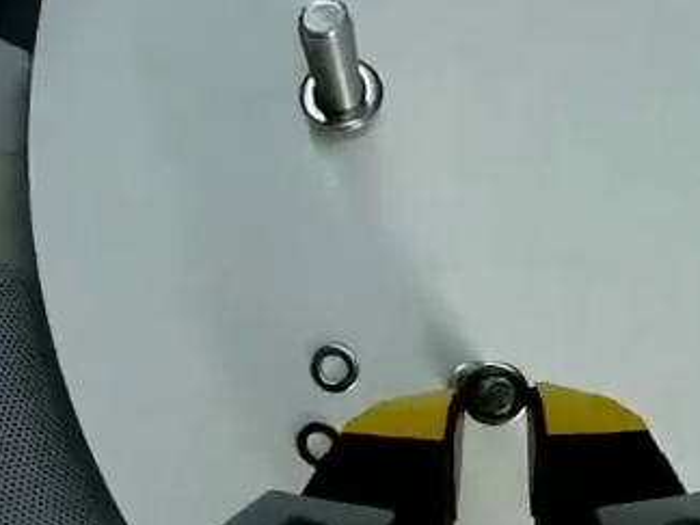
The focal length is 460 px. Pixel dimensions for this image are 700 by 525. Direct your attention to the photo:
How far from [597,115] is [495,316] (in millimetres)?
109

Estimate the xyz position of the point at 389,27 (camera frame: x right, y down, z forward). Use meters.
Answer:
(0.016, -0.119, 0.209)

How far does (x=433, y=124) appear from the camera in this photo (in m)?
0.195

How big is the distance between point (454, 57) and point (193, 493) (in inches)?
9.46

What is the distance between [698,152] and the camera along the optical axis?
0.563 ft

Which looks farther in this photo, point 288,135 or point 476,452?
point 288,135

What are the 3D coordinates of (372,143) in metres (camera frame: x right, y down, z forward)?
(0.009, -0.052, 0.197)

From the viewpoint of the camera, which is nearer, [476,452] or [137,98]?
[476,452]

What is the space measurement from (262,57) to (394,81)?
0.237 ft

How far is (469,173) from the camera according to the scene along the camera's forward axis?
0.615ft

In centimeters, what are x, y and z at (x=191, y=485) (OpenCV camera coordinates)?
(-7.7, 10.0, 18.0)

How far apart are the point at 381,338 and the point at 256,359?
0.054 m

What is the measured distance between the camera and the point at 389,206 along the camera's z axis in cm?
19.0

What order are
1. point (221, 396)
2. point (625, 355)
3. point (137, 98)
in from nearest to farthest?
point (625, 355)
point (221, 396)
point (137, 98)

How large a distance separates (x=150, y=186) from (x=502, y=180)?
169mm

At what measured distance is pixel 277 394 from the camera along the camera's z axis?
7.16 inches

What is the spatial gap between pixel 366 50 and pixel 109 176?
0.151 meters

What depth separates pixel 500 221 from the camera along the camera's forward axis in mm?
182

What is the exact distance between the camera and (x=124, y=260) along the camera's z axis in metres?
0.205

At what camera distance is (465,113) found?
7.62 inches

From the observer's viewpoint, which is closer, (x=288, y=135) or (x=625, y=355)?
(x=625, y=355)

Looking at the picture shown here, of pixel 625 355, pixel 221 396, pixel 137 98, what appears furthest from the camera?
pixel 137 98

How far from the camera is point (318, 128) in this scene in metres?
0.202
